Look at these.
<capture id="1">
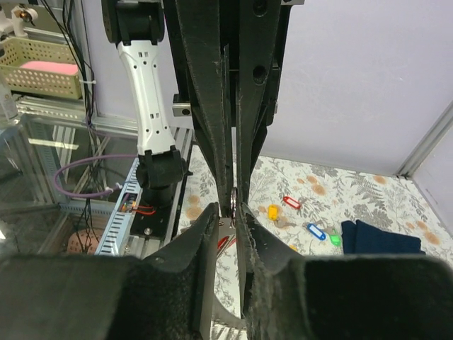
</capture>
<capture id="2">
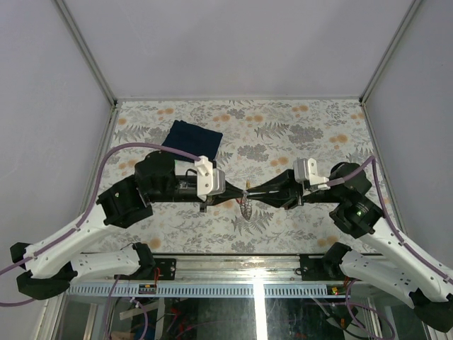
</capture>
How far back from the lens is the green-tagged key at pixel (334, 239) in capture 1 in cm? 63.4 cm
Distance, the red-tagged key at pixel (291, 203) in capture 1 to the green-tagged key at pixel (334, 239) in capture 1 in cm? 13.3 cm
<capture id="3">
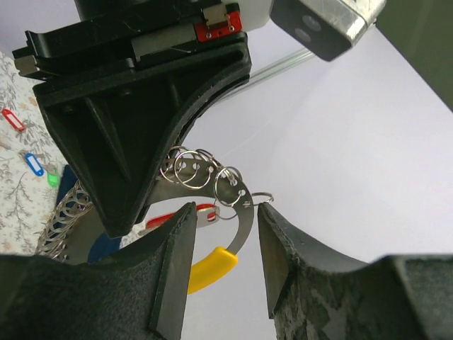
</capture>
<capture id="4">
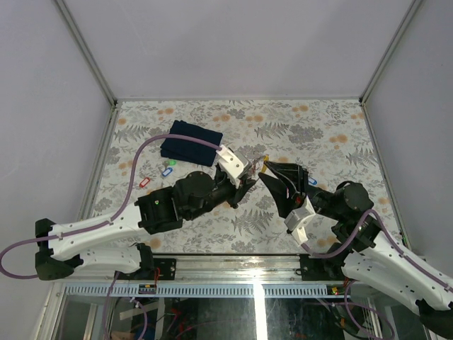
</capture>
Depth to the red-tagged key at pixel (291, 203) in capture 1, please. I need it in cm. 69.7 cm
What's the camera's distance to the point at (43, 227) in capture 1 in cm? 62.5 cm
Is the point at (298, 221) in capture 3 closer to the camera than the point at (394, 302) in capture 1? No
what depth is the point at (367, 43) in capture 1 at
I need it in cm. 67.9 cm
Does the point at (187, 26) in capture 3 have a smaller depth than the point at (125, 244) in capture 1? Yes
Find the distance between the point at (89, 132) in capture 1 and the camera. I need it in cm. 78.9 cm
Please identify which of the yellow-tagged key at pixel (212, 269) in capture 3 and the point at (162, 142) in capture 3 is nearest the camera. The point at (162, 142) in capture 3
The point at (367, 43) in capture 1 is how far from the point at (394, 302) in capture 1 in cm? 79.9 cm
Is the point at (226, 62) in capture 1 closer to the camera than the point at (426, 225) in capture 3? Yes
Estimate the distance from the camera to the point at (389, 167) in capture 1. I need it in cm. 93.9 cm
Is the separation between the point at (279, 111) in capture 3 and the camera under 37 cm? No
